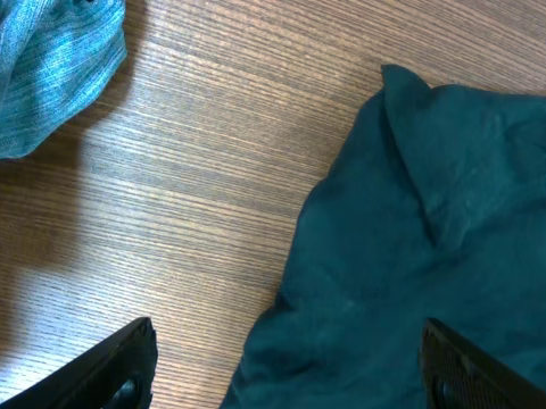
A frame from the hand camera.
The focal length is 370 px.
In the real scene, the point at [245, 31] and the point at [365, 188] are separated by 10.2 centimetres, point to point.
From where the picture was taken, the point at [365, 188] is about 20.1 centimetres away.
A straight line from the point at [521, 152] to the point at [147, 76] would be 21.1 centimetres long.
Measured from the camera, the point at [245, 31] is 18.4 centimetres away.
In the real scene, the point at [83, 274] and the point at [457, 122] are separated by 21.3 centimetres, point to point.
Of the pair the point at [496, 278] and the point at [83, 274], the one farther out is the point at [496, 278].
